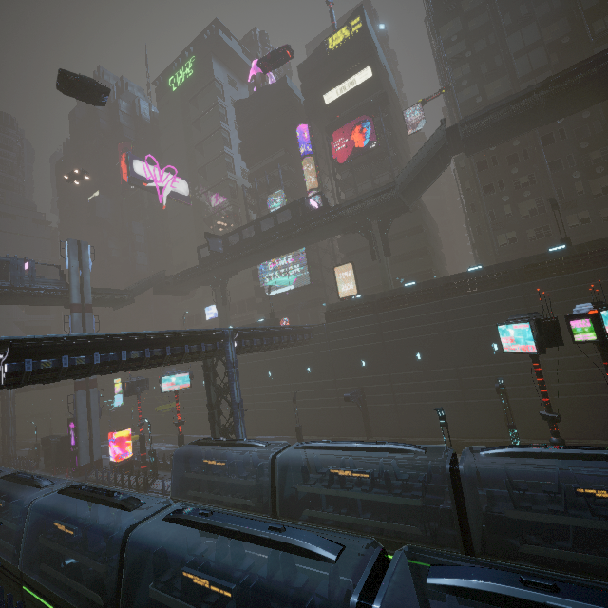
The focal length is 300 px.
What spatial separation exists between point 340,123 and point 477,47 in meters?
18.1

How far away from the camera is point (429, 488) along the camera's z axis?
12.5m

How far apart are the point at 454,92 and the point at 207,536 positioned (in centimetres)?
4814

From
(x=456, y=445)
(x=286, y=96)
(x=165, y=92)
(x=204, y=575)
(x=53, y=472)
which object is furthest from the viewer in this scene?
(x=165, y=92)

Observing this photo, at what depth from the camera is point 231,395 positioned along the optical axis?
22453mm

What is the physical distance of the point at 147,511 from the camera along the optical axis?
22812mm

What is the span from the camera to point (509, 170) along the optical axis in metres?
34.4

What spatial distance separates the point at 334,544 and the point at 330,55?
59.4 meters

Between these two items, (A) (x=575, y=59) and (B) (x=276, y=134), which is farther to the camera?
(B) (x=276, y=134)

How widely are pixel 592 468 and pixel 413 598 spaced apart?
60.8 ft

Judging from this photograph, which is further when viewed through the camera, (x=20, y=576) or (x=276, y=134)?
(x=276, y=134)

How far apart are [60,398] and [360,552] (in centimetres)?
8146

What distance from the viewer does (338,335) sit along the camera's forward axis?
32.4 m

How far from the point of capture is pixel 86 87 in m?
23.5

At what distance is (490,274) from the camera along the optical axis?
2567cm

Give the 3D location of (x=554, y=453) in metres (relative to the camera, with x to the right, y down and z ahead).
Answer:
(8.18, 4.89, 9.94)

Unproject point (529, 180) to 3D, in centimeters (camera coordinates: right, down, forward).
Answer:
(2484, -1354, 3347)

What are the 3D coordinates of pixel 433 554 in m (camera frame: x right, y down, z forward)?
(4.60, 8.87, 10.77)

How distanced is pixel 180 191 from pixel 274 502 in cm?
6886

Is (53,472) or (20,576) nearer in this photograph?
(20,576)

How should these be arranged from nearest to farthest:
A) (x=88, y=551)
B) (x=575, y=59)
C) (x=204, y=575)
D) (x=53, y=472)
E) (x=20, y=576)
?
1. (x=204, y=575)
2. (x=88, y=551)
3. (x=20, y=576)
4. (x=575, y=59)
5. (x=53, y=472)

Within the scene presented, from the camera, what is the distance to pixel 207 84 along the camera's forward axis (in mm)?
68688

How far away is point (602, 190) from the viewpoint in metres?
30.3
